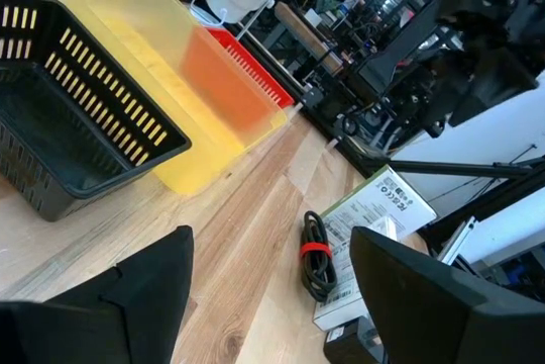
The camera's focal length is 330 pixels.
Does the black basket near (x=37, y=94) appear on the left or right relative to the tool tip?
left

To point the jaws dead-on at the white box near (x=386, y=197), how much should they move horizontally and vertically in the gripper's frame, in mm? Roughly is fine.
149 millimeters right, then 85 millimeters down

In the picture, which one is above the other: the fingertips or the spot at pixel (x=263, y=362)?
the fingertips

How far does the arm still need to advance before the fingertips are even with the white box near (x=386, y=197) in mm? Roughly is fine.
~250 millimeters

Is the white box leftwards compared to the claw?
no

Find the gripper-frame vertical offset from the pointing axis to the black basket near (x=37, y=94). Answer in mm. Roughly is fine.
35 millimeters up

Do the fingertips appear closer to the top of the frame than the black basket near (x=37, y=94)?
no

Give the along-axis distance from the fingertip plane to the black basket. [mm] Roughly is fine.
~170 millimeters

